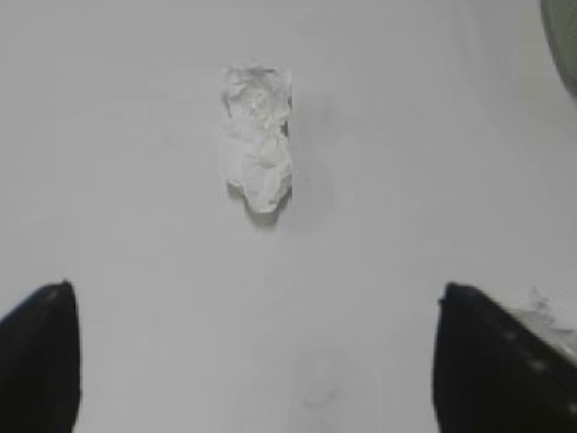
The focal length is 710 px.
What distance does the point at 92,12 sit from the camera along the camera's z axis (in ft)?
1.537

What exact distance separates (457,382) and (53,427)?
61 mm

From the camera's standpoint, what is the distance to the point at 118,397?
0.334 meters

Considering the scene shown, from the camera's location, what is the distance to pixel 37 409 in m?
0.100

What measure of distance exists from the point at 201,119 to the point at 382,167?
11.2cm

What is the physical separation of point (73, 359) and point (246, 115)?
31.2cm

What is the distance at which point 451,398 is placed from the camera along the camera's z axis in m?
0.117

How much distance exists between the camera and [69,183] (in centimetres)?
39.2

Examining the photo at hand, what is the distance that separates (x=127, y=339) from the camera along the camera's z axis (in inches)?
13.72

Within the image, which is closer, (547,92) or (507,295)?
(507,295)

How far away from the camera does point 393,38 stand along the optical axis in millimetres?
486

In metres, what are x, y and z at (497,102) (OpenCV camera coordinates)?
(0.133, -0.073, 0.463)

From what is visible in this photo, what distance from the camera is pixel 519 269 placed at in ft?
1.302

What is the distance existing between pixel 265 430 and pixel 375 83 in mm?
231

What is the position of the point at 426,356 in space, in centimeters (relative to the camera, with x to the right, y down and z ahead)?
(6.7, 6.7, 36.3)

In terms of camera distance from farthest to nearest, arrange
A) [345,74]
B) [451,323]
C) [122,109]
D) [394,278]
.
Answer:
[345,74], [122,109], [394,278], [451,323]

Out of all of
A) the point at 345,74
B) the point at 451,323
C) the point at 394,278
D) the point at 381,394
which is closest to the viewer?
the point at 451,323

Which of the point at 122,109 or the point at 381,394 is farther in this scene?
the point at 122,109

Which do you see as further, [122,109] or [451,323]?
[122,109]

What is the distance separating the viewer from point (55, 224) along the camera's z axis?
1.238 feet

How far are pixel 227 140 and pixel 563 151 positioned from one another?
0.205 metres

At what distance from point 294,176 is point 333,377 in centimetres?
11.7

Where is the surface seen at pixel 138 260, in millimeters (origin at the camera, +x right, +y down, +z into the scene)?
(-78, 23, 371)
